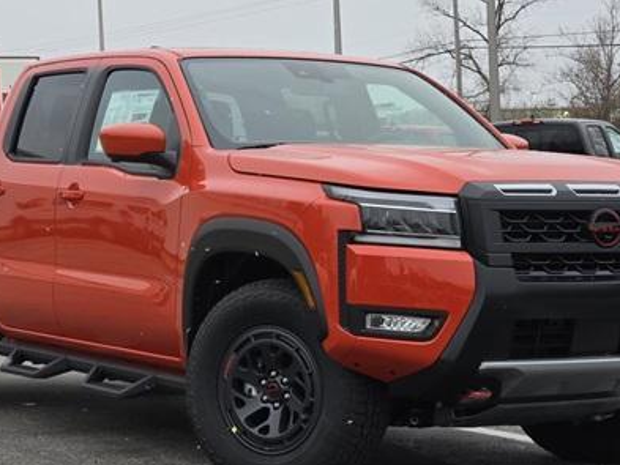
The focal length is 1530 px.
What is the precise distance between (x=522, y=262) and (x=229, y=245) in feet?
4.00

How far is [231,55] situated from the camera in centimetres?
717

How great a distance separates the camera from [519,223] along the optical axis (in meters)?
5.58

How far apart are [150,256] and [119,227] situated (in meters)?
0.28

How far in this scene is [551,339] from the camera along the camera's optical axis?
5.63 m

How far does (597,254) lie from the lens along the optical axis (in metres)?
5.71

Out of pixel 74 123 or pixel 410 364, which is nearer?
pixel 410 364

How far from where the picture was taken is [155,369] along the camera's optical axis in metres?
6.76

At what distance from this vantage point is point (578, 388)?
5.74 metres

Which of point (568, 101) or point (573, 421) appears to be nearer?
point (573, 421)

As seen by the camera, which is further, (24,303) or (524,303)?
(24,303)

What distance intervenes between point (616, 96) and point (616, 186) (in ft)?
229

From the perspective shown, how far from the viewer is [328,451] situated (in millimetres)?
5697

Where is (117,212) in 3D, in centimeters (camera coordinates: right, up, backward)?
(-86, 9, -681)

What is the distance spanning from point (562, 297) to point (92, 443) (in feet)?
8.98

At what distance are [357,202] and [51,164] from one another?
231 centimetres

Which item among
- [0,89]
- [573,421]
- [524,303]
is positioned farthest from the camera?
[0,89]

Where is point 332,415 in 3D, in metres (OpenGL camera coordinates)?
(0.08, -0.68, -5.67)

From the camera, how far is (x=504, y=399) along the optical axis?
565 centimetres

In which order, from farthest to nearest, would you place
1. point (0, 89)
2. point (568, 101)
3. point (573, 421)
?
point (568, 101), point (0, 89), point (573, 421)

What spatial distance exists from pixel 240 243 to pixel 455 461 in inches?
62.2

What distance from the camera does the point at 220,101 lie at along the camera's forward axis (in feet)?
22.2

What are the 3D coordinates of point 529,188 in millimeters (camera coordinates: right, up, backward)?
(806, 162, -5642)
